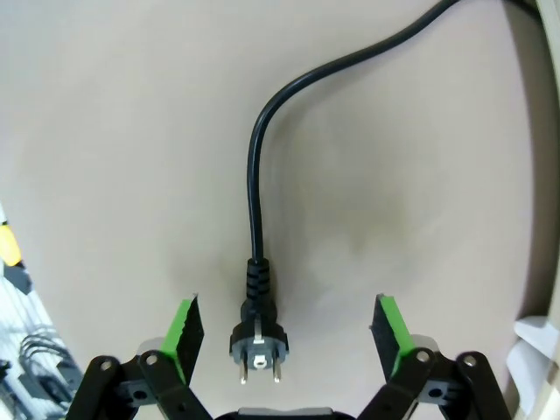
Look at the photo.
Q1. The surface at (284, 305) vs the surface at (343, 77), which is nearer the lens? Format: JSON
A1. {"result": "surface at (343, 77)"}

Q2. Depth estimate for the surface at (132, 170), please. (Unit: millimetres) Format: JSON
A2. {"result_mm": 179}

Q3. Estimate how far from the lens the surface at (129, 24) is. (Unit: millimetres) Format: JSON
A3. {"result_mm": 152}

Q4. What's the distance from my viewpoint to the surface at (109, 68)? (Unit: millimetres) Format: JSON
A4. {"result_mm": 160}

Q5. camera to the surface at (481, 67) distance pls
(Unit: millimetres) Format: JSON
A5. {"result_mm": 152}

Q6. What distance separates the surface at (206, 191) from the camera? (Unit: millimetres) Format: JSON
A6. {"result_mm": 182}

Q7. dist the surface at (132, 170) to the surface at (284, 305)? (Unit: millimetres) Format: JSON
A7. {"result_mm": 131}

